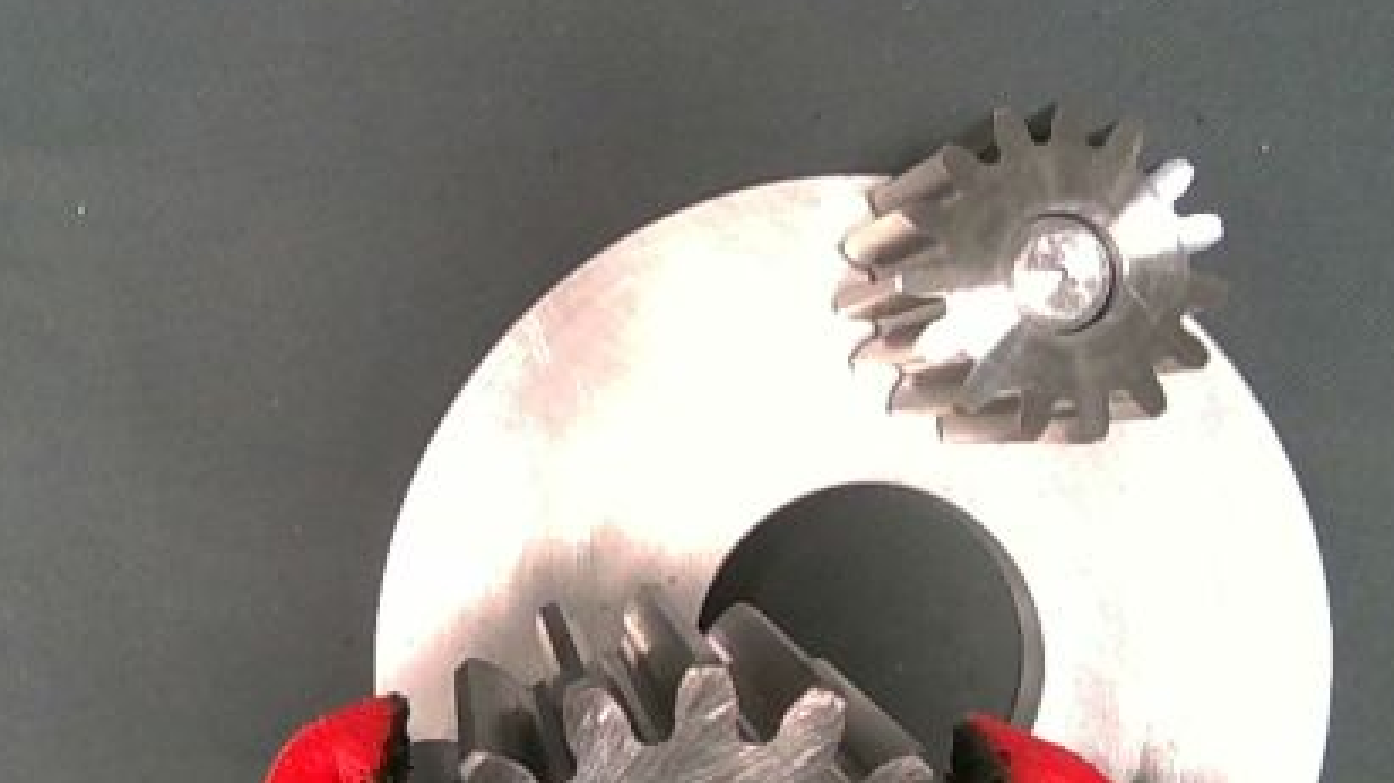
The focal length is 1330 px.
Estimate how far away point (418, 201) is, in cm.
18.3
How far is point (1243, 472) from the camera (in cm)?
18.5
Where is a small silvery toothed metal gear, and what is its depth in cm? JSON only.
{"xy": [1032, 283], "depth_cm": 15.8}
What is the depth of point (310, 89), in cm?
18.3
